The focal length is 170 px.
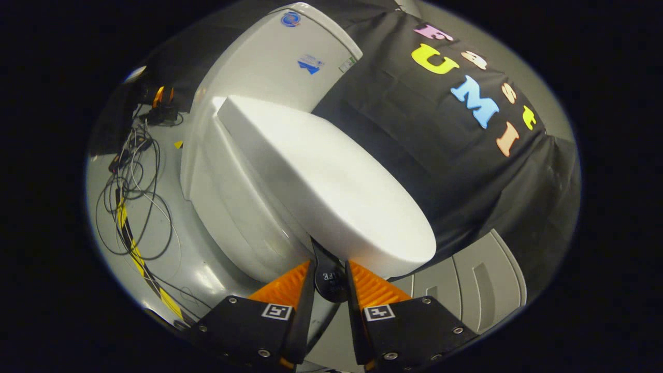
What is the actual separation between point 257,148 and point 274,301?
0.484 feet

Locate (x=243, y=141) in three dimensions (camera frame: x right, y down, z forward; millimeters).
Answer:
(-98, -64, 155)

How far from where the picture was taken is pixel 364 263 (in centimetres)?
13.5

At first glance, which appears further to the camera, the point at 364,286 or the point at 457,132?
the point at 457,132

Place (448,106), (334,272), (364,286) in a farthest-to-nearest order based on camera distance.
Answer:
1. (448,106)
2. (334,272)
3. (364,286)

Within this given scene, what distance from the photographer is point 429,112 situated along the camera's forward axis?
725 millimetres

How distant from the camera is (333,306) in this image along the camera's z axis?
0.373m

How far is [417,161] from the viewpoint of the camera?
2.834 feet

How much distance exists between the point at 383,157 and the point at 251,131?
0.875 meters

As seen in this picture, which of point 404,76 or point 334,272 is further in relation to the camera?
point 404,76

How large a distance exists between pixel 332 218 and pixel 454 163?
97.0 centimetres

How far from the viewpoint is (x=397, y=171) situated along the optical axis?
0.931 m

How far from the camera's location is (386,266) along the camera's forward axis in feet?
0.444

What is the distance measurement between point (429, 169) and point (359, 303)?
96.7cm

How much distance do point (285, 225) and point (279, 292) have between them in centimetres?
8.1

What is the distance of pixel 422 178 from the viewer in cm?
89.0

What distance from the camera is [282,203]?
0.150 meters

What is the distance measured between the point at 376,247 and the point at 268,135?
0.493ft

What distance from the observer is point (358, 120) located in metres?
0.888

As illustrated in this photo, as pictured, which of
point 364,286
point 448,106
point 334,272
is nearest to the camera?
point 364,286

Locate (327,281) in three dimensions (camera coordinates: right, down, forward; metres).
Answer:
(-0.006, 0.080, 0.118)

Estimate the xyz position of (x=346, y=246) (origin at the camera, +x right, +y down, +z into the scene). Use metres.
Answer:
(0.009, 0.050, 0.132)
